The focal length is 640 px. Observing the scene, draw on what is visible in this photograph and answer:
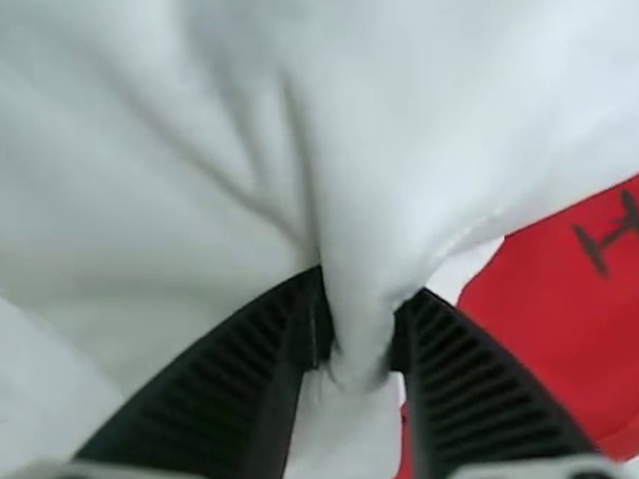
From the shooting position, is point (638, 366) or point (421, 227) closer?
point (421, 227)

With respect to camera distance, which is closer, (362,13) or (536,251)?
(362,13)

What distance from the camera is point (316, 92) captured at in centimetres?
12.9

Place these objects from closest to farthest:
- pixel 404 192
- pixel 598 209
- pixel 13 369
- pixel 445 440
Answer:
pixel 445 440, pixel 404 192, pixel 598 209, pixel 13 369

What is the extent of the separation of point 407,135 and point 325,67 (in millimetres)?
22

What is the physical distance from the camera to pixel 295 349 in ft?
0.380

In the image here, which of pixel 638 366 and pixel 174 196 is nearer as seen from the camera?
pixel 174 196

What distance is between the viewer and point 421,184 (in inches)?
5.03

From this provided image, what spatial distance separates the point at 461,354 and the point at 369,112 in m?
0.052

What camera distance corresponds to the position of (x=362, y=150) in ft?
0.420

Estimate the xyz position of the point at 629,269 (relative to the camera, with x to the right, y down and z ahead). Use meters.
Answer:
(0.080, 0.008, 0.160)

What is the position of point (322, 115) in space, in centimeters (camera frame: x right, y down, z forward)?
(0.1, -2.5, 12.9)

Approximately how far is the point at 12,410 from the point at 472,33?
21.4 centimetres

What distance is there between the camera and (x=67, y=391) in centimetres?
24.5

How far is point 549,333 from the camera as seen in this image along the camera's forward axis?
163 millimetres

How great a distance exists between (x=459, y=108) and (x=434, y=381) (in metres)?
0.058

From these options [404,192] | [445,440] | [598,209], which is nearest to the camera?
[445,440]

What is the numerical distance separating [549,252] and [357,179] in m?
0.061

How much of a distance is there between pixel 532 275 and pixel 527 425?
76 mm

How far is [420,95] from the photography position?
12.9 centimetres

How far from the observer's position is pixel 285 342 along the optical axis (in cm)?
11.3

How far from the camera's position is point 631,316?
163 mm

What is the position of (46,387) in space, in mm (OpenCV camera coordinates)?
(-97, 53, 245)
